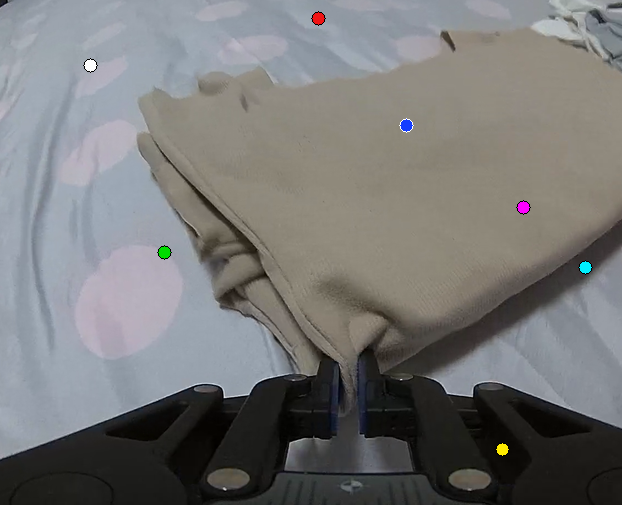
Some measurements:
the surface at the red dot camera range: 0.432 m
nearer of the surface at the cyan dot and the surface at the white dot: the surface at the cyan dot
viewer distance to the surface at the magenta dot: 0.188 m
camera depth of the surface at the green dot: 0.239 m
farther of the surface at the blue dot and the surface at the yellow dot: the surface at the blue dot
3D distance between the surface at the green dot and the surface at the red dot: 0.351 m
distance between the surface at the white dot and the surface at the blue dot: 0.407 m
